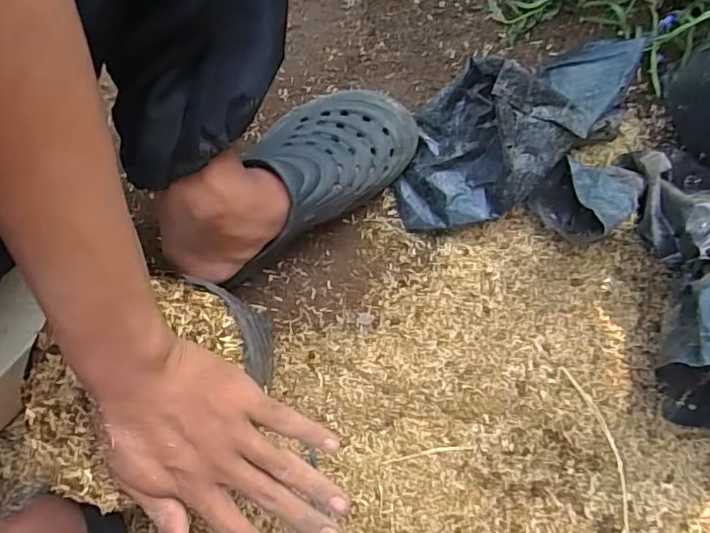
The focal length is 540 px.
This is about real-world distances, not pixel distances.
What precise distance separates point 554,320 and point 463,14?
13.92 inches

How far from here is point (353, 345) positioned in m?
0.54

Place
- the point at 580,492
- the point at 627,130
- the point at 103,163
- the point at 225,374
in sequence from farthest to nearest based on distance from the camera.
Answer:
1. the point at 627,130
2. the point at 580,492
3. the point at 225,374
4. the point at 103,163

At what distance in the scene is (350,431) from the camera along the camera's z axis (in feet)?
1.67

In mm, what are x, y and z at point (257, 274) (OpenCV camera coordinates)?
(-101, 8, 558)

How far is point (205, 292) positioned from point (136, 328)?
0.07 m

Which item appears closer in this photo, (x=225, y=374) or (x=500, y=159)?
(x=225, y=374)

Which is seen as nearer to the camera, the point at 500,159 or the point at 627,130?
the point at 500,159

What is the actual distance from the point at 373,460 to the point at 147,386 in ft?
0.80

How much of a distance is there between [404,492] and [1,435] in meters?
0.40

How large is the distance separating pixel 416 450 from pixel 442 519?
0.208 feet

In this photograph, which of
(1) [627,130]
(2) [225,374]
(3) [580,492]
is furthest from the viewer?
(1) [627,130]

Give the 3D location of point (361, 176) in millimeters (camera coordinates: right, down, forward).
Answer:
(6, -85, 510)

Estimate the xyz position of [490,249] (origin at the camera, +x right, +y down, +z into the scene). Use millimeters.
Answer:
(137, -17, 548)

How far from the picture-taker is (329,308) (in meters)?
0.55

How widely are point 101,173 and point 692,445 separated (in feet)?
1.92

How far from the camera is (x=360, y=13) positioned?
0.60 meters

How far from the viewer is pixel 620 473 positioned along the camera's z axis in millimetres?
509

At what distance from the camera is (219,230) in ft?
1.47

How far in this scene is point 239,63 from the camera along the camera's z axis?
37.5 cm

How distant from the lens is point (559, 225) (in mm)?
539

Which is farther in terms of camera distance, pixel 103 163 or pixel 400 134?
pixel 400 134

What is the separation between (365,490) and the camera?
0.48 m
